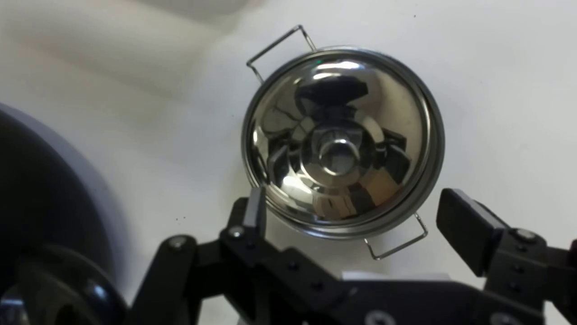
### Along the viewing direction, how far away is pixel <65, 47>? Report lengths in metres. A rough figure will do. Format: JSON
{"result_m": 0.21}

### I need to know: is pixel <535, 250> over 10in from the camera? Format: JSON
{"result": false}

